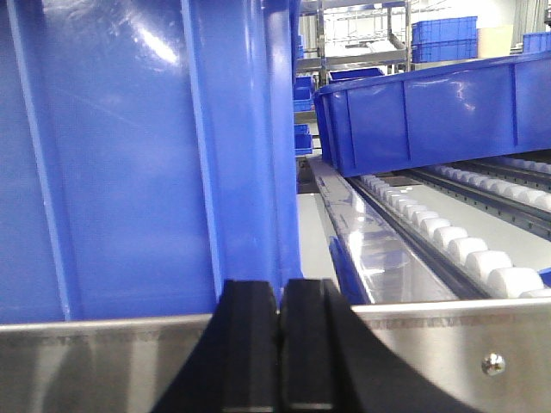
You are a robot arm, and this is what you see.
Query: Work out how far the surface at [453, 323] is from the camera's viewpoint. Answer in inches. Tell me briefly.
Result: The depth is 7 inches.
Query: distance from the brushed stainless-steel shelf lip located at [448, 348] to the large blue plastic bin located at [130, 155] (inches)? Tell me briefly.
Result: 6 inches or so.
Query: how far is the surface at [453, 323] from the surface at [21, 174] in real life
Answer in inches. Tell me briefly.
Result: Approximately 7 inches.
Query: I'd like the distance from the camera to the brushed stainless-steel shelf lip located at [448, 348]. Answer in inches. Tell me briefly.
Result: It's roughly 7 inches from the lens.
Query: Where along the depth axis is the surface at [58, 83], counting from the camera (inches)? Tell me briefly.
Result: I'd say 6 inches.
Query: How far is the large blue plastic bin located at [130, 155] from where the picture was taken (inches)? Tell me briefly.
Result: Around 7 inches.
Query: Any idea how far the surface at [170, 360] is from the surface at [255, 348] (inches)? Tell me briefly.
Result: Roughly 4 inches.
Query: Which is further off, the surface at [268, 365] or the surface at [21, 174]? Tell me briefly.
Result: My answer is the surface at [21, 174].
